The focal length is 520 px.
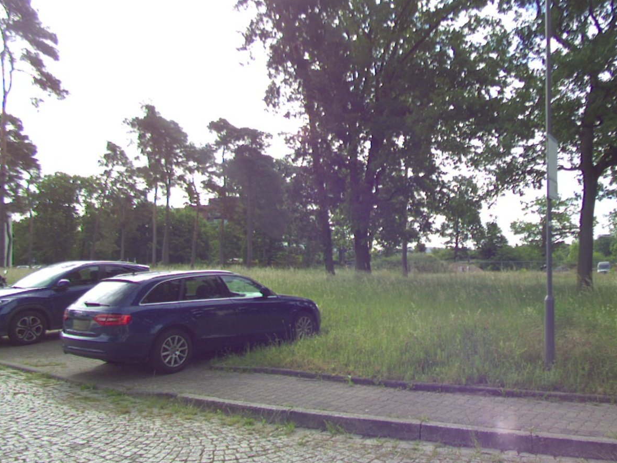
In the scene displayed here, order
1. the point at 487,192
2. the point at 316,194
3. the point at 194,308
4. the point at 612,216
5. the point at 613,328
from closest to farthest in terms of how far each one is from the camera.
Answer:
1. the point at 613,328
2. the point at 194,308
3. the point at 487,192
4. the point at 316,194
5. the point at 612,216

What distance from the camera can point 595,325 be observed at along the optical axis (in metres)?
7.18

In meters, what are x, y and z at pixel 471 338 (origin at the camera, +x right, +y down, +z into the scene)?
(2.32, 1.47, 7.23)

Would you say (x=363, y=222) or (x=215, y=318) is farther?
(x=363, y=222)

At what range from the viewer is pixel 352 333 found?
8.69m

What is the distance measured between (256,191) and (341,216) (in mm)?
38828

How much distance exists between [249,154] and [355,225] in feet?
136

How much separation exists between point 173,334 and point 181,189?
65623 mm

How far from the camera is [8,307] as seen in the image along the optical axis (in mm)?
10526

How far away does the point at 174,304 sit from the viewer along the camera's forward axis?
7799mm

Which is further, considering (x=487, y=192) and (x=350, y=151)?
(x=350, y=151)

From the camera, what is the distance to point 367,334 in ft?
25.3

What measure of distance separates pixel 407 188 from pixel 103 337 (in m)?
29.0

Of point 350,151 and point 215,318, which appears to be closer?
point 215,318

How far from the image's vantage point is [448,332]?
7361 mm

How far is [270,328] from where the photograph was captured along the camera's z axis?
9070 mm

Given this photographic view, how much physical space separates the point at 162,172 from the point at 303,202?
38573mm

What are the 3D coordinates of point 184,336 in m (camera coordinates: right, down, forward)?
(-1.80, 1.51, 7.88)

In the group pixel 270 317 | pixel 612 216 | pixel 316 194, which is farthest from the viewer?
pixel 612 216

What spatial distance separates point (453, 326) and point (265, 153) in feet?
205

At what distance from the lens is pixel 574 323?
23.4ft

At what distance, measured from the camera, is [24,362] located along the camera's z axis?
29.3 feet

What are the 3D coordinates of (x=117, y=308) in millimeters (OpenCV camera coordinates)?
(-2569, 1022, 7344)
